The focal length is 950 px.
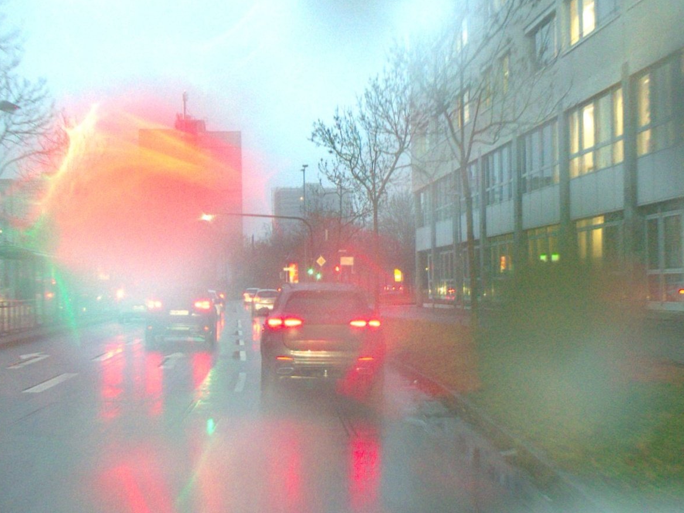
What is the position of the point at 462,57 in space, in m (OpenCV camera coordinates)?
(2.30, -3.62, 18.07)

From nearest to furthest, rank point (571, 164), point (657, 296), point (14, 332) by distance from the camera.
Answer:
point (657, 296) < point (14, 332) < point (571, 164)

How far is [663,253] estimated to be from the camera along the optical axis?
25.2m

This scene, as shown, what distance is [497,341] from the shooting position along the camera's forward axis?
18990 millimetres

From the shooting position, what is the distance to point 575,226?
3157 centimetres

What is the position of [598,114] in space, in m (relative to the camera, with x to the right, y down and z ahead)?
(7.96, -4.21, 29.29)

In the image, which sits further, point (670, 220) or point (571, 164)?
point (571, 164)

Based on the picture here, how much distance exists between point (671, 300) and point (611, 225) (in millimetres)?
4193

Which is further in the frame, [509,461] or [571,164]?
[571,164]

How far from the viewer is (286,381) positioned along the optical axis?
43.3 feet

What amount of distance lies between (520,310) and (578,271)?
18.3 feet

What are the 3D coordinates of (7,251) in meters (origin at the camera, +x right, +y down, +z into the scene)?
(-11.05, -0.16, 31.66)

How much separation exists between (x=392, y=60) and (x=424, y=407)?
7.49m

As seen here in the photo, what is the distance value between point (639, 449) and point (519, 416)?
2.79 m

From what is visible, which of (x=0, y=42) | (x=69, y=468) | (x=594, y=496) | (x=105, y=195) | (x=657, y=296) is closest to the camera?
(x=594, y=496)

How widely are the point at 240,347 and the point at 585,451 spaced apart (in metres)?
6.24

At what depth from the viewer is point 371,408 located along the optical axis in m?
13.2

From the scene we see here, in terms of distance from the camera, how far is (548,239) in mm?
34513

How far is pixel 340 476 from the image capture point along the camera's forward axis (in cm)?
1299

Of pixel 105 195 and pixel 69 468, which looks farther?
pixel 105 195

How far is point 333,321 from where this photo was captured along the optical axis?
43.6 feet

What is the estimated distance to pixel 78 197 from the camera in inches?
1693

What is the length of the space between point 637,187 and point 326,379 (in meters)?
15.8
